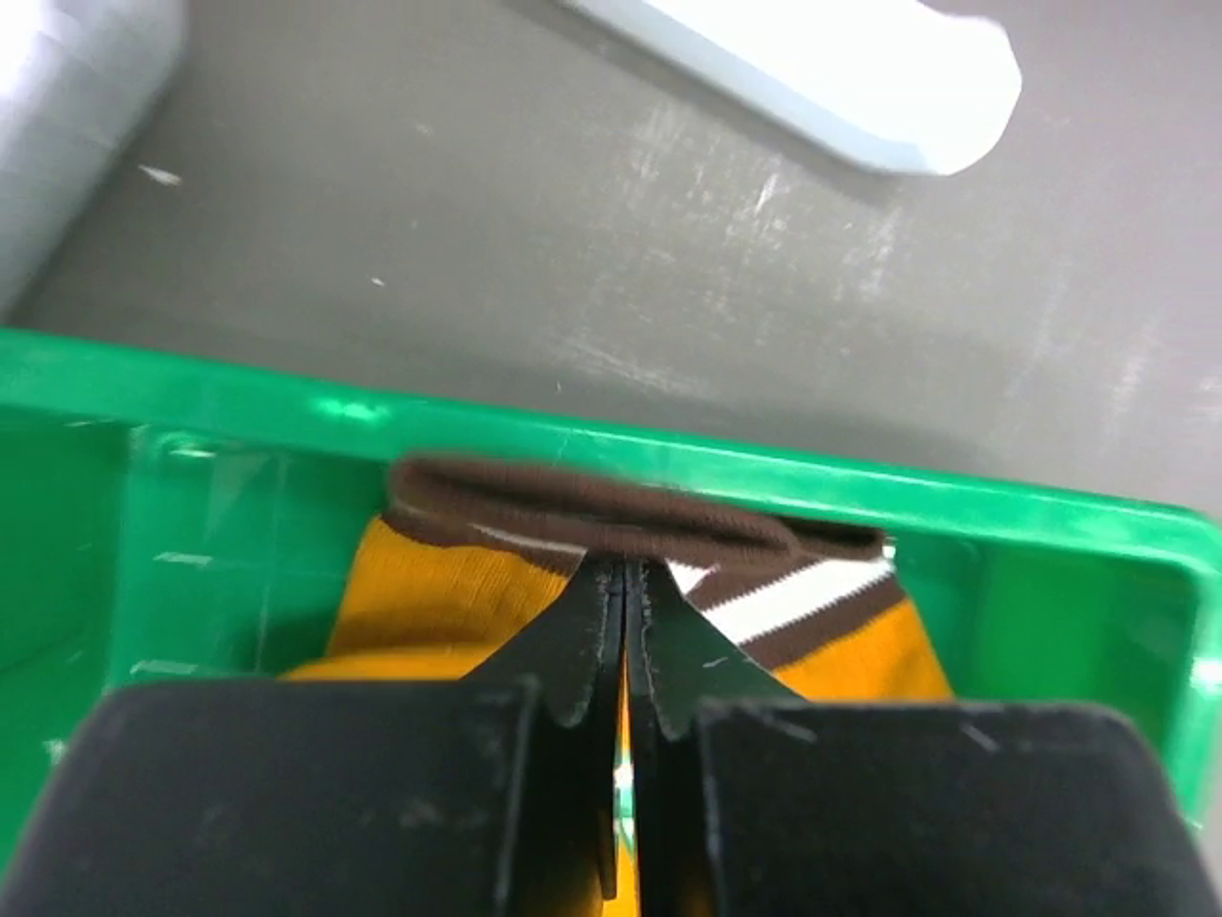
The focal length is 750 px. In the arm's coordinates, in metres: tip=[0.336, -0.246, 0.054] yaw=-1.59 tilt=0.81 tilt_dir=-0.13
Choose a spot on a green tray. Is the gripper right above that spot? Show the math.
Green tray: at (188, 497)
Spot straight below the gripper: (608, 525)
Error right in the picture ≈ -0.099 m
Error up in the picture ≈ 0.009 m
Picture right, in the arm's axes = (cos(yaw), sin(yaw)) = (cos(-1.59), sin(-1.59)) = (-0.019, -1.000)
Picture up, in the arm's axes = (-sin(yaw), cos(yaw)) = (1.000, -0.019)
Move = error right · picture right + error up · picture up = -0.099 · (-0.019, -1.000) + 0.009 · (1.000, -0.019) = (0.011, 0.099) m
Goal = tip + move = (0.336, -0.246) + (0.011, 0.099) = (0.347, -0.147) m
Distance to move = √(0.011² + 0.099²) = 0.100 m
Lined up (within 0.02 m)? 0.100 ≥ 0.02, so no
